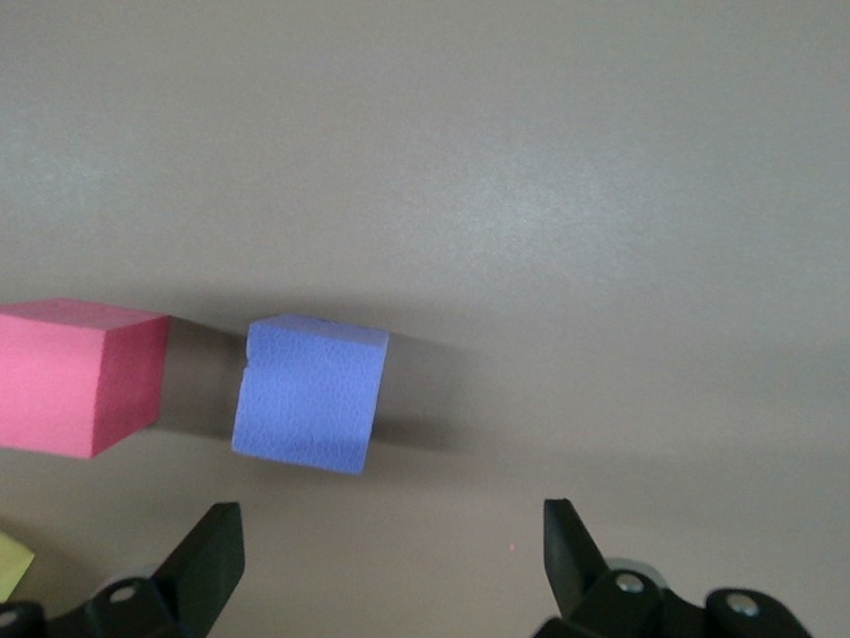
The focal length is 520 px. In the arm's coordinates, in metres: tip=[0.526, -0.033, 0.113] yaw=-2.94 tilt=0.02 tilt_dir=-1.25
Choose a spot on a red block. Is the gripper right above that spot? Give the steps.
Red block: pixel (81, 362)
Spot straight below the gripper: (406, 409)
Gap right in the image ≈ -0.137 m
Gap up in the image ≈ 0.038 m
Image right, in the arm's axes = (cos(yaw), sin(yaw)) = (cos(-2.94), sin(-2.94)) = (-0.980, -0.200)
Image up, in the arm's axes = (-sin(yaw), cos(yaw)) = (0.200, -0.980)
Move = gap right × image right + gap up × image up = -0.137 × (-0.980, -0.200) + 0.038 × (0.200, -0.980) = (0.142, -0.010) m
New position = tip + move = (0.526, -0.033) + (0.142, -0.010) = (0.668, -0.043) m
Distance to move = √(0.142² + (-0.010)²) = 0.142 m
Lined up (within 0.02 m)? 0.142 ≥ 0.02, so no
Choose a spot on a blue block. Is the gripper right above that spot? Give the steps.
Blue block: pixel (308, 395)
Spot straight below the gripper: (406, 409)
Gap right in the image ≈ -0.041 m
Gap up in the image ≈ 0.022 m
Image right, in the arm's axes = (cos(yaw), sin(yaw)) = (cos(-2.94), sin(-2.94)) = (-0.980, -0.200)
Image up, in the arm's axes = (-sin(yaw), cos(yaw)) = (0.200, -0.980)
Move = gap right × image right + gap up × image up = -0.041 × (-0.980, -0.200) + 0.022 × (0.200, -0.980) = (0.045, -0.013) m
New position = tip + move = (0.526, -0.033) + (0.045, -0.013) = (0.571, -0.046) m
Distance to move = √(0.045² + (-0.013)²) = 0.047 m
Lined up (within 0.02 m)? 0.047 ≥ 0.02, so no
